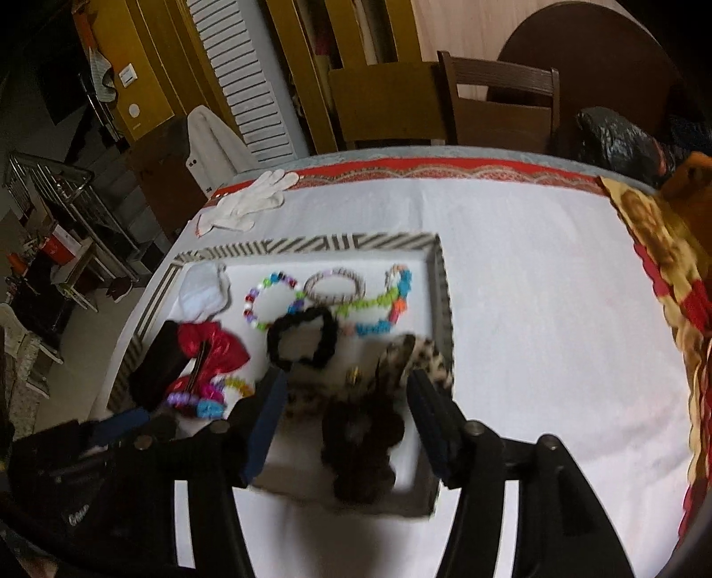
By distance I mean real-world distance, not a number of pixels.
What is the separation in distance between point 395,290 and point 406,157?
291 millimetres

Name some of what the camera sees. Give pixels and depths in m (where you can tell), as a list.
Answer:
- patterned orange cloth (659, 267)
- black scrunchie (303, 343): 0.241 m
- white glove (245, 200): 0.409 m
- leopard-print bow (423, 356): 0.153 m
- striped-rim tray (441, 285): 0.218 m
- multicolour bead bracelet (272, 303)

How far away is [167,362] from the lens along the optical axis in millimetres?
233

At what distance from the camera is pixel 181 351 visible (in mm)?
240

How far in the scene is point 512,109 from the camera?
1.710 feet

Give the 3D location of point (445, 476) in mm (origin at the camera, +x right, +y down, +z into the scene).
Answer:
(31, 53, 67)

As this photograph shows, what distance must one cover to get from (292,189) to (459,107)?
56.4 cm

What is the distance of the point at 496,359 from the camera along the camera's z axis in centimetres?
19.4

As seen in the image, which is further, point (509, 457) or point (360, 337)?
point (360, 337)

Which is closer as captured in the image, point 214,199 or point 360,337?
point 360,337

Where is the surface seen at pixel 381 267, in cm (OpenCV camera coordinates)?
(3.8, -3.6, 27.0)

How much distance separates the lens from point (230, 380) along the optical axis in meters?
0.232

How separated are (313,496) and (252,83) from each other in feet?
3.611

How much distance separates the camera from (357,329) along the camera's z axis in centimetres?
23.4

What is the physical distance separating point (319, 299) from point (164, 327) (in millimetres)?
175

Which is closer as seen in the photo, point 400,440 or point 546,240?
point 400,440

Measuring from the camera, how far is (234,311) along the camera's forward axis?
281 millimetres

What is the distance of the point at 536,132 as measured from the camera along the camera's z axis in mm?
550
